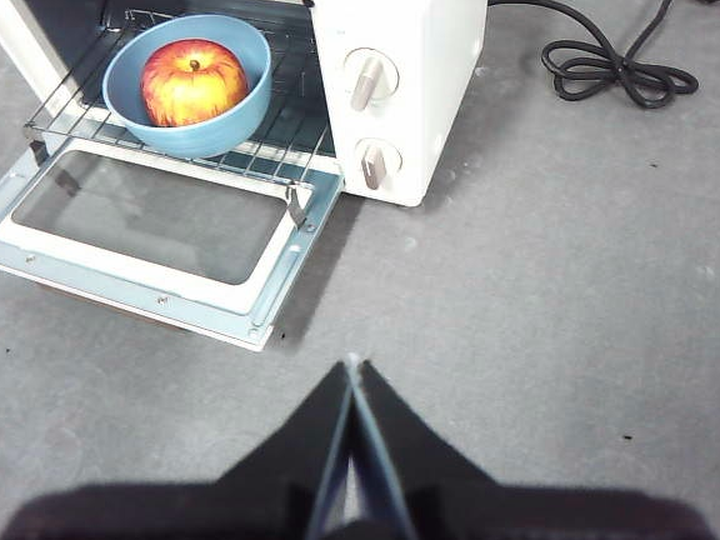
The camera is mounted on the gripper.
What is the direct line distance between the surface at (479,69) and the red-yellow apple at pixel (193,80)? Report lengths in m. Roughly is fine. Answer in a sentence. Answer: The surface at (479,69) and the red-yellow apple at pixel (193,80) are 0.32 m apart.
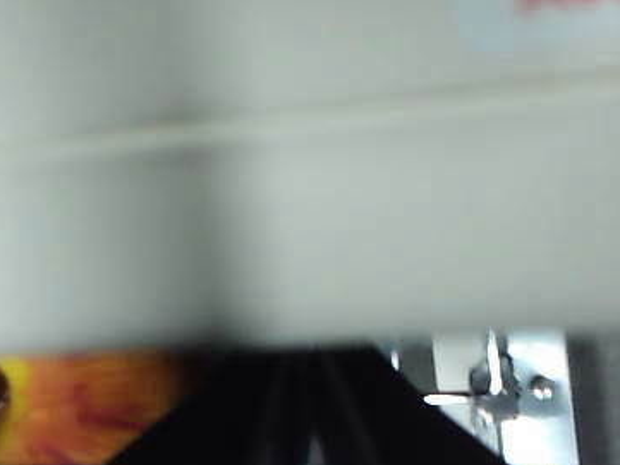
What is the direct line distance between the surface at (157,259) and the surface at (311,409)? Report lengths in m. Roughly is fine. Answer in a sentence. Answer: The surface at (157,259) and the surface at (311,409) are 0.07 m apart.
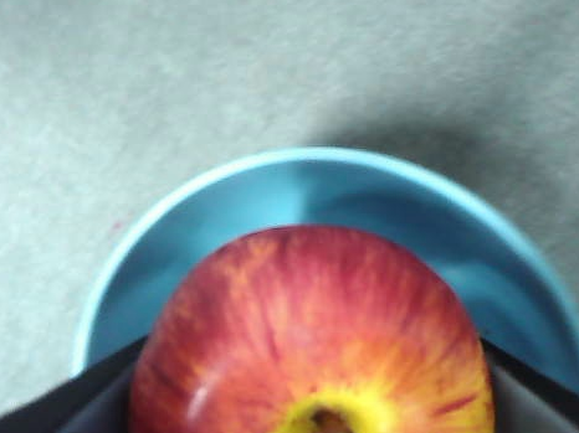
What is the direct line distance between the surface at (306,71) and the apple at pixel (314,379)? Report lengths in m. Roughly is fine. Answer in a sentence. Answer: The surface at (306,71) and the apple at pixel (314,379) are 0.11 m apart.
